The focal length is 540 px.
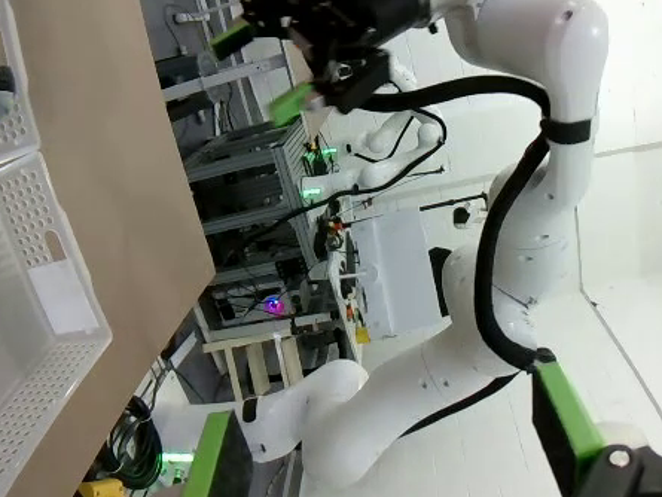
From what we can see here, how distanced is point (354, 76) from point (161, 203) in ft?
1.813

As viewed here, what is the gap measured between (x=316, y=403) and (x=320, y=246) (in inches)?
68.49

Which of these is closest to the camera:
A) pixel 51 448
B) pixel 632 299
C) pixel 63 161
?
pixel 51 448

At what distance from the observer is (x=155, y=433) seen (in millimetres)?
855

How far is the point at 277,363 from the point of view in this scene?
2.918 meters

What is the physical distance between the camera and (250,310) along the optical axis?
2643mm

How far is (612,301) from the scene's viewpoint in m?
4.132

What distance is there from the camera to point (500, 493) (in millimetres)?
2757

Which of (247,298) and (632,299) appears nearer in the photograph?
(247,298)

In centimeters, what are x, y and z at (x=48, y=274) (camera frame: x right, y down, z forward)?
(-29.9, 2.8, 51.8)

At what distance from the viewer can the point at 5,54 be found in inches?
17.37

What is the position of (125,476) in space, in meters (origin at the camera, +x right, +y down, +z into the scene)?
(-0.330, 0.359, 0.764)

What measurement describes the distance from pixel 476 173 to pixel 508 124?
46.4 centimetres

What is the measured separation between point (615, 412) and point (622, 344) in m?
0.724

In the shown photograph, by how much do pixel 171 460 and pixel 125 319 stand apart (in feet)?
1.014

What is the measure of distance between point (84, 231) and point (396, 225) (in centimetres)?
192.1

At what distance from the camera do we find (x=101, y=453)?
29.18 inches

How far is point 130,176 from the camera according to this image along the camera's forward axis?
0.779 metres

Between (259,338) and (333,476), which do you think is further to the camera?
(259,338)

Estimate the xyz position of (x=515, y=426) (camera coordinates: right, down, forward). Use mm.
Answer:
(1167, 1145, 3195)

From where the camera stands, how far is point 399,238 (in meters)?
2.472

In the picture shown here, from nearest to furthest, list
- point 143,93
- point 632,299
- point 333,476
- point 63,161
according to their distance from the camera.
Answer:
point 63,161
point 333,476
point 143,93
point 632,299

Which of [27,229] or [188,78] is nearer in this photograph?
[27,229]
